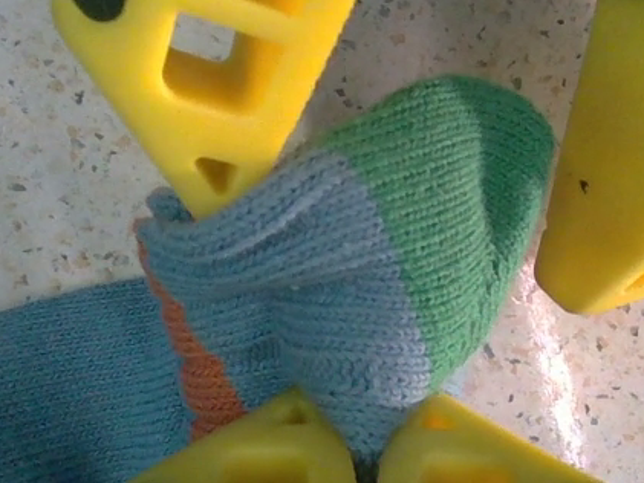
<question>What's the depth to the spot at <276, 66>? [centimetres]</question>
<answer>~6.0 cm</answer>
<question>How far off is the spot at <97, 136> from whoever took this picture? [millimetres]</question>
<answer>~126 mm</answer>
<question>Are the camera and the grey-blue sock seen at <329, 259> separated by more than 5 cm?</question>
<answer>yes</answer>
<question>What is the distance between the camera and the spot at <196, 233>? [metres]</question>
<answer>~0.074 m</answer>
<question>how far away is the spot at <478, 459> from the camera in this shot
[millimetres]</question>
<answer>~70 mm</answer>
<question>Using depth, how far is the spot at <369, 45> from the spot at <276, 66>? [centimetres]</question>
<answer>~7.9 cm</answer>
